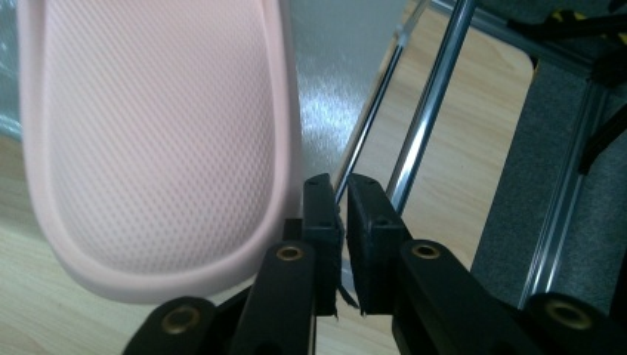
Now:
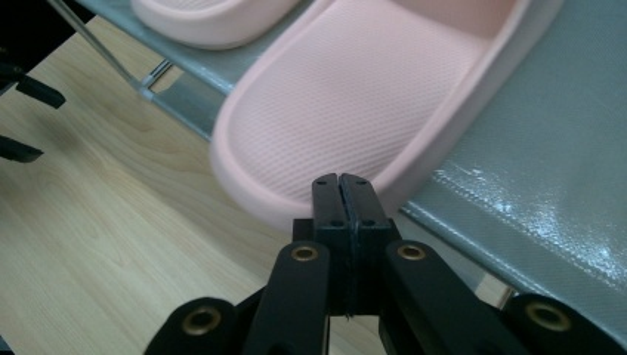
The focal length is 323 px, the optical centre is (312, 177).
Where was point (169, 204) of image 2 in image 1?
out of view
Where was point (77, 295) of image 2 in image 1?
out of view
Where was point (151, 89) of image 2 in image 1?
out of view
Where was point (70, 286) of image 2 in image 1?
out of view
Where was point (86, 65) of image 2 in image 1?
out of view
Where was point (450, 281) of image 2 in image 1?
on the gripper
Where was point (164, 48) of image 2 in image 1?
out of view
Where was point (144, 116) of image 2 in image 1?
out of view
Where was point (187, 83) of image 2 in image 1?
out of view
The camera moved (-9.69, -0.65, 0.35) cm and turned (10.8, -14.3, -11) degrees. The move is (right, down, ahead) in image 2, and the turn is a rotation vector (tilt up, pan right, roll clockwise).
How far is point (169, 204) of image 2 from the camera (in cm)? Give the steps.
Same point in image 1: out of view, so can't triangulate
Depth ≈ 35.9 cm
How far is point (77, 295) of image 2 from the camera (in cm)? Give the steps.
Same point in image 1: out of view, so can't triangulate
Depth ≈ 33.3 cm
